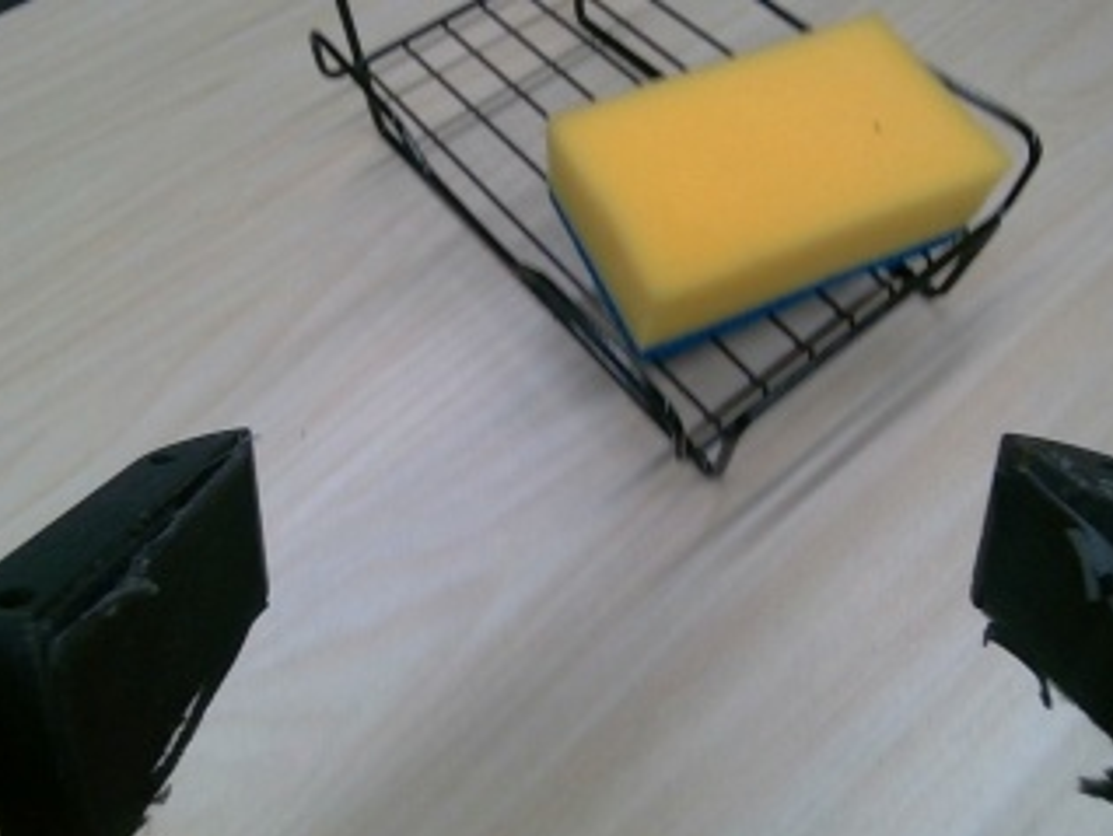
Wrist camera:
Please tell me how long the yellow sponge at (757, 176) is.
About 4.5 inches.
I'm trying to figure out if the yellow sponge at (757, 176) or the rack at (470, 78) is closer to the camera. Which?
The yellow sponge is the nearer one.
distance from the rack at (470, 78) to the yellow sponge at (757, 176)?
Around 6.5 inches, point to point.
